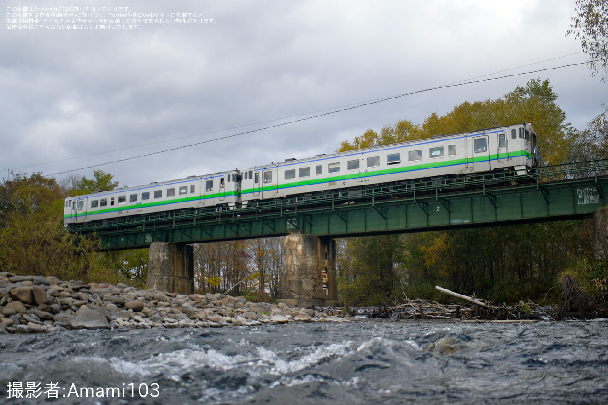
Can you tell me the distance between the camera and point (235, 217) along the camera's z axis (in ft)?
111

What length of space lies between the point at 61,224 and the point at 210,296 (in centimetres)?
1061

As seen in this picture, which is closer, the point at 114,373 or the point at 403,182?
the point at 114,373

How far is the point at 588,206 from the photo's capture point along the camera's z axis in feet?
77.4

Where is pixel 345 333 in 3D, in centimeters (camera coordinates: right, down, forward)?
(106, 337, 1202)

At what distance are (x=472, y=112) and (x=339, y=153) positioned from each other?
61.7 ft

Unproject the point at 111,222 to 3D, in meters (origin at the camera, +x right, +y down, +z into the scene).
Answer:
(-16.39, 1.74, 39.88)

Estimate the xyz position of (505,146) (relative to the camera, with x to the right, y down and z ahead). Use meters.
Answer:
(10.72, -3.00, 24.89)

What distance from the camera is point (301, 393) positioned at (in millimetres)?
5391

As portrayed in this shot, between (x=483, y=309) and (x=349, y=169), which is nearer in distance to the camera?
(x=483, y=309)

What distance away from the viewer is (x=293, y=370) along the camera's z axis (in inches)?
258

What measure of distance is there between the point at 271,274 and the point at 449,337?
4747 centimetres

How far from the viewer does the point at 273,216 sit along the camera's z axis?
32031 mm

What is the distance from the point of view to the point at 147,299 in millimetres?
19250

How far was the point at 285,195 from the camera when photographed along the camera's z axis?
31.9 meters

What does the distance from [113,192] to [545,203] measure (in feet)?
107

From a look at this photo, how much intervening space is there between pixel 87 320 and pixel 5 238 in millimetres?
10869

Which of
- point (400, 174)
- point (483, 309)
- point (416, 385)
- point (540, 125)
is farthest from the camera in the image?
point (540, 125)

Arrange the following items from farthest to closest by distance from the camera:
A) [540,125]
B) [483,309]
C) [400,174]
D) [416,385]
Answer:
[540,125] > [400,174] > [483,309] > [416,385]

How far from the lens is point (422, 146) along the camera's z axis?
88.3 ft

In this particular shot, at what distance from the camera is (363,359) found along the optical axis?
7078 mm

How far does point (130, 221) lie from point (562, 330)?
33785 mm

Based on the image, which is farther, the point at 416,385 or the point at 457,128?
the point at 457,128
